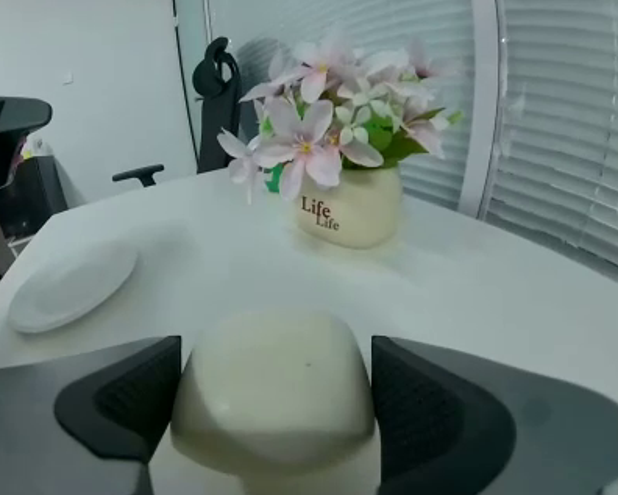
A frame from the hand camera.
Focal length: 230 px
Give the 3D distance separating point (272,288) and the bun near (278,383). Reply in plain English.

The vector from point (272,288) to the bun near (278,383) has a length of 127 mm.

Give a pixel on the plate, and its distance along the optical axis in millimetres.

(72,284), 177 mm

